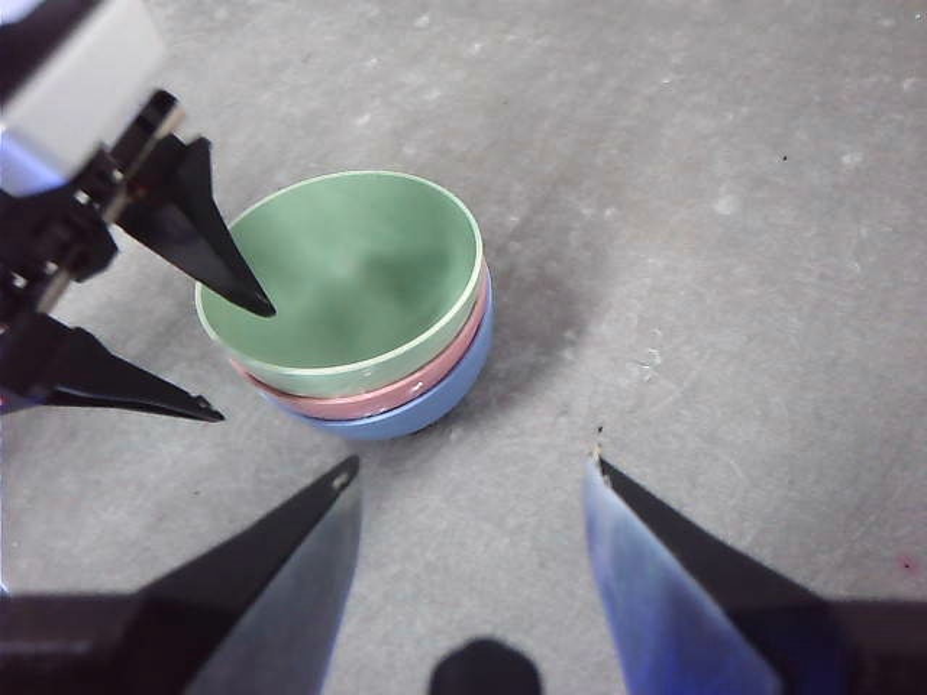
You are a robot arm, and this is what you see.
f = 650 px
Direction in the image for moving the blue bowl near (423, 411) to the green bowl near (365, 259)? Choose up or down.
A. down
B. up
B

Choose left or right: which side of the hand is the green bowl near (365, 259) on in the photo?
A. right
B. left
B

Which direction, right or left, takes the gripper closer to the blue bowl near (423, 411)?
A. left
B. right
A

